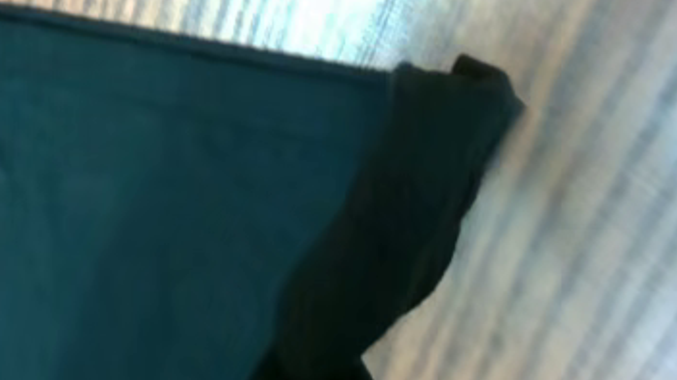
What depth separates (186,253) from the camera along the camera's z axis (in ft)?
0.66

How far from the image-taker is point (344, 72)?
0.17 meters

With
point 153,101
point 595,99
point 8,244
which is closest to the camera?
point 595,99

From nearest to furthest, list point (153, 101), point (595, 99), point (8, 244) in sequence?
1. point (595, 99)
2. point (153, 101)
3. point (8, 244)

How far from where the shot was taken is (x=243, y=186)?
0.619ft

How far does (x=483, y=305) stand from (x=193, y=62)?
0.11m

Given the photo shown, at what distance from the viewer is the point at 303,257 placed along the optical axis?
194 mm

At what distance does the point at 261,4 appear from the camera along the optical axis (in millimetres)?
168

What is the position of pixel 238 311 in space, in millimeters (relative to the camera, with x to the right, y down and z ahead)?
(-33, 39, 206)

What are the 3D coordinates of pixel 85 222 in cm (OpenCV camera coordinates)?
(-8.5, 1.1, 20.6)

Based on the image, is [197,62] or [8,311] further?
[8,311]

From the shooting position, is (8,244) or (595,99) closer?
(595,99)

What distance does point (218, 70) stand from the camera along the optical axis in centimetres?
17.7

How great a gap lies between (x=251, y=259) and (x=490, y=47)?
96 millimetres

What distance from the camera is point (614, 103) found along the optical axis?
158 millimetres

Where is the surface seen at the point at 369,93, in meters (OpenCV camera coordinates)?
(0.008, -0.027, 0.171)

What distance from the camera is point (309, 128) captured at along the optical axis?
0.584 ft

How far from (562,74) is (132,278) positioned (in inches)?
5.84

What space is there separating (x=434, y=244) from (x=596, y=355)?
55 millimetres

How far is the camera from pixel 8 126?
0.654 ft

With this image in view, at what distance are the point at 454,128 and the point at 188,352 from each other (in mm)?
119

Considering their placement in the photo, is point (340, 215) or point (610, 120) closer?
point (610, 120)

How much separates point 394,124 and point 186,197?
0.07 metres
